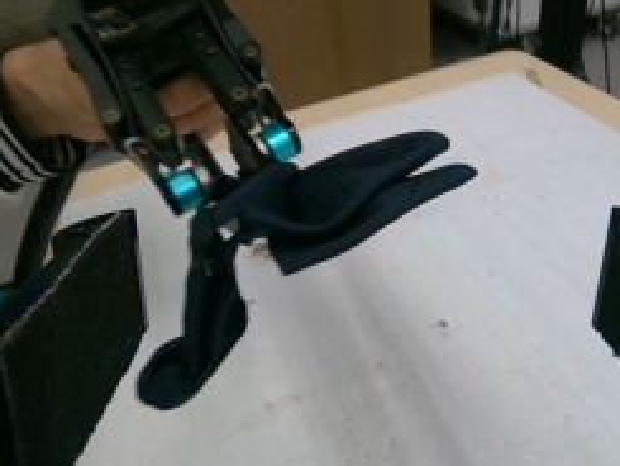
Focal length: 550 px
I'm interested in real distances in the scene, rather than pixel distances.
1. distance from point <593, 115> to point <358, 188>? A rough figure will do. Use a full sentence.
Taking depth into account, point <593, 115> and point <358, 188> are 53 cm apart.
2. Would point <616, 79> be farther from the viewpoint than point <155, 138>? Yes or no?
yes
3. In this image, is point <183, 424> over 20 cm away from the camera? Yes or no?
yes
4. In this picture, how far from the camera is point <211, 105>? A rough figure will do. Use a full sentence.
Point <211, 105> is at a depth of 26 cm.
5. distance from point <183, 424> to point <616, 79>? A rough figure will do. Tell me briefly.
Straight-line distance, point <183, 424> to point <616, 79>: 209 cm.
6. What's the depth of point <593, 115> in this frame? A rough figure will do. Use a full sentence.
The estimated depth of point <593, 115> from the camera is 55 cm.
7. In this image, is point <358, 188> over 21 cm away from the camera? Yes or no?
no
